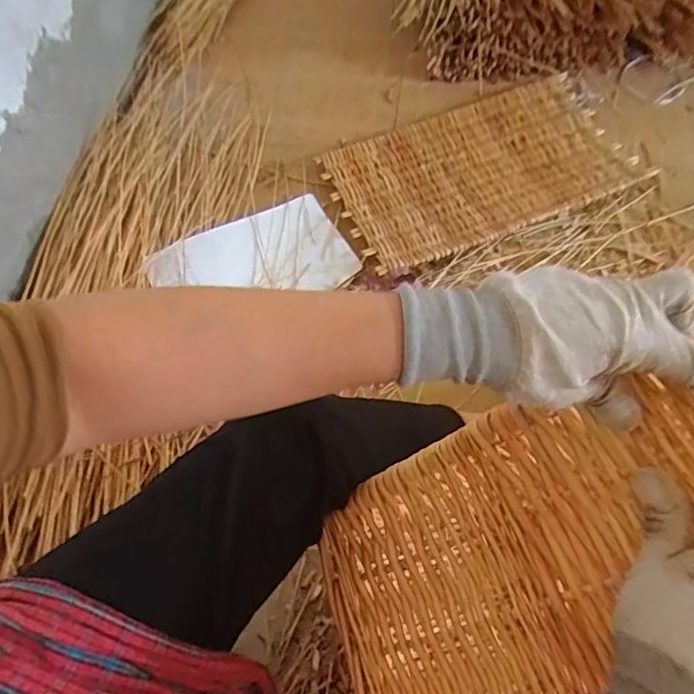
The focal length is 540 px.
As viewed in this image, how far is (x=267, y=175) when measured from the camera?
3.429ft

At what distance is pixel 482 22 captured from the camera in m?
1.058

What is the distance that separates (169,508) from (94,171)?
2.758 feet

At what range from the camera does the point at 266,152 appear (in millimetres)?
1122

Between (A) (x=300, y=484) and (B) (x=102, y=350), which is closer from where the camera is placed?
(B) (x=102, y=350)

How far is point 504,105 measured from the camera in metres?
1.079

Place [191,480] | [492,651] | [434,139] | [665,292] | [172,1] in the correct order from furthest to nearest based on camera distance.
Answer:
[172,1] → [434,139] → [191,480] → [492,651] → [665,292]

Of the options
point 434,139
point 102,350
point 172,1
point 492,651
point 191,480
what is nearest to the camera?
point 102,350

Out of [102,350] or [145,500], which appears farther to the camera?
[145,500]

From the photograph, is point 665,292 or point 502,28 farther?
point 502,28

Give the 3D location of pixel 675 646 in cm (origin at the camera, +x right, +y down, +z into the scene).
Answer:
(16.4, 14.9, 27.0)

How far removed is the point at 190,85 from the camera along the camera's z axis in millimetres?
1113

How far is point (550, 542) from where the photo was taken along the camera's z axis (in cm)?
37.2

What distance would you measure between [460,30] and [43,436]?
3.650 ft

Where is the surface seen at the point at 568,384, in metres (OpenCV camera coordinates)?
(0.122, 0.021, 0.298)

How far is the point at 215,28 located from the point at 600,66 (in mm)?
862

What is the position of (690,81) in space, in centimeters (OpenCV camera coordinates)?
(69.9, -53.9, 110.1)

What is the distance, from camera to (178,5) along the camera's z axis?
118.6cm

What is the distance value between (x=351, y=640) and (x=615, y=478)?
0.279 m

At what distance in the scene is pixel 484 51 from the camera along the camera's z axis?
1.106 m

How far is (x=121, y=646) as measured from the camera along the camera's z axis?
1.250 feet

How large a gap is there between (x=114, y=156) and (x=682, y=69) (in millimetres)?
1166

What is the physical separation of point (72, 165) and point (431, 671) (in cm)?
101.0
